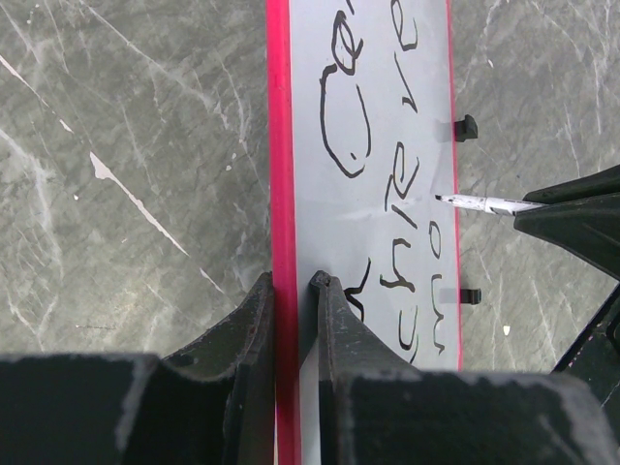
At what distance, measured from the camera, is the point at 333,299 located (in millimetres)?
115

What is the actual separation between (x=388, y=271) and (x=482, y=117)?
0.272 meters

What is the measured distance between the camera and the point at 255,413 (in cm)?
8.2

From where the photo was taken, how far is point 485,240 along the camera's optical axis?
0.400m

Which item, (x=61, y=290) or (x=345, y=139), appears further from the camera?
(x=61, y=290)

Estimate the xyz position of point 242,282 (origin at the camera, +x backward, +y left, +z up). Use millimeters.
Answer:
(-334, 53, -40)

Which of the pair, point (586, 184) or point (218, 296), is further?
point (218, 296)

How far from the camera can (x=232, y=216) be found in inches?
13.10

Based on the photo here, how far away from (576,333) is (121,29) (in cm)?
51.0

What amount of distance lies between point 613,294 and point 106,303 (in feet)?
1.658

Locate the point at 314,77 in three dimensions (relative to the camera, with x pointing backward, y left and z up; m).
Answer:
(-0.146, -0.002, 0.054)

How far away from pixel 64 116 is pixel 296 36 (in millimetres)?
238

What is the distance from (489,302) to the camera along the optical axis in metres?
0.400

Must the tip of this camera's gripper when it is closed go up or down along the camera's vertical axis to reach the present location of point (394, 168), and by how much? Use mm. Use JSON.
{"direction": "up", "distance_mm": 52}

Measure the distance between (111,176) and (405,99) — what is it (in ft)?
0.704

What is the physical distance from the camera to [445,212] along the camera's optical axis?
32.1cm

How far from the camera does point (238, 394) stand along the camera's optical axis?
0.066 meters

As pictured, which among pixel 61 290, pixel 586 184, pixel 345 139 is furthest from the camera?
pixel 61 290

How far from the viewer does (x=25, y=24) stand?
0.971 ft

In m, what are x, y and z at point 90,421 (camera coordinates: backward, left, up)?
(-0.033, 0.017, -0.015)

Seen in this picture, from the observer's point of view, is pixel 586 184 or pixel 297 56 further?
pixel 586 184

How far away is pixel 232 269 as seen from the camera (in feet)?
1.089

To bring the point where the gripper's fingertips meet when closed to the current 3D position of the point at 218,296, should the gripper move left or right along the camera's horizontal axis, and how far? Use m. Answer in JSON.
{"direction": "left", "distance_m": 0.069}

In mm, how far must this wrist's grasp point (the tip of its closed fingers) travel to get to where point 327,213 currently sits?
27

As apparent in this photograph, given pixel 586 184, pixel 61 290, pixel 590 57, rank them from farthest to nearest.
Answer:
pixel 590 57, pixel 61 290, pixel 586 184

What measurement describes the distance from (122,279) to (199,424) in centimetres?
28.5

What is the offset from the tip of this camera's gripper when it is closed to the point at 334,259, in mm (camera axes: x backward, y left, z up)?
(-7, -12, 8)
